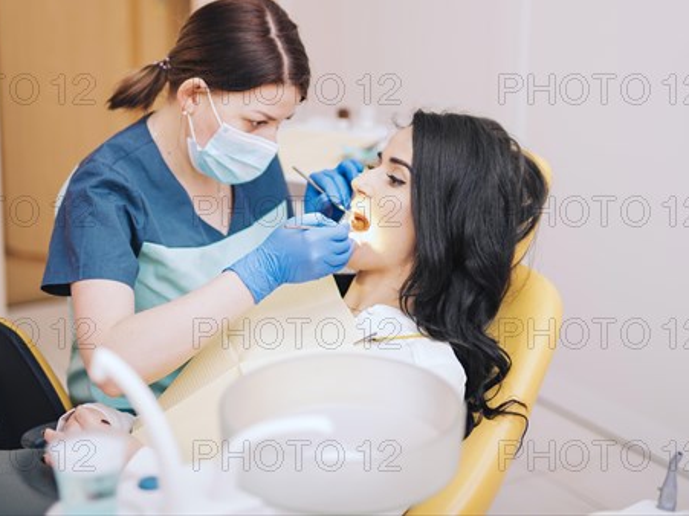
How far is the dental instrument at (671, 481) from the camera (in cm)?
131.1
